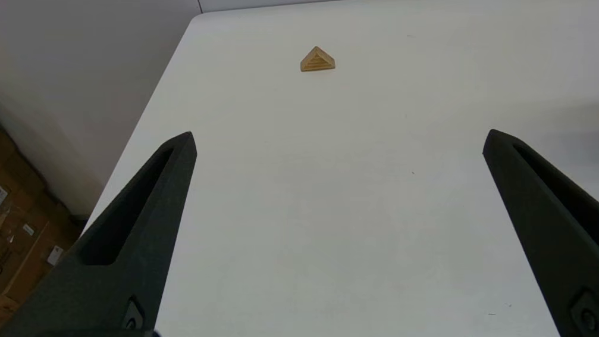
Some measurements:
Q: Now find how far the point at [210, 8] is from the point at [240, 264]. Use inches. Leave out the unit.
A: 21.3
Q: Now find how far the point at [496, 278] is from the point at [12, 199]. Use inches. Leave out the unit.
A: 47.3
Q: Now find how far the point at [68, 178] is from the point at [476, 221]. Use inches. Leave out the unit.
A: 46.5
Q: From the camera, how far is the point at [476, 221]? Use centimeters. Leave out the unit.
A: 32.9
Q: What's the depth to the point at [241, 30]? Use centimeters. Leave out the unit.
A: 63.8
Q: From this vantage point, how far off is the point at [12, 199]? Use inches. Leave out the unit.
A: 41.8
